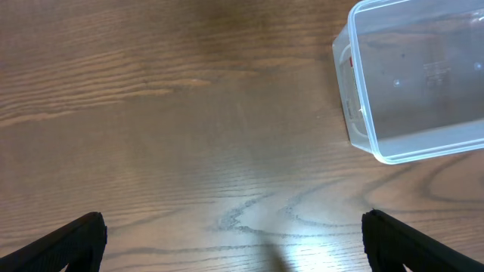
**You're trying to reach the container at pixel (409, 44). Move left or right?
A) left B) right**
B

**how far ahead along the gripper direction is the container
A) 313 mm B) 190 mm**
A

